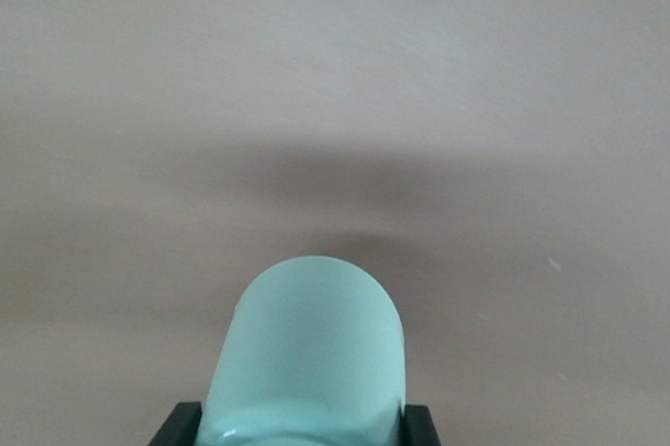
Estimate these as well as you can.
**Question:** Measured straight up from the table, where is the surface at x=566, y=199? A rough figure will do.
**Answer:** 0 millimeters

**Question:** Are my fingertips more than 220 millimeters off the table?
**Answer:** no

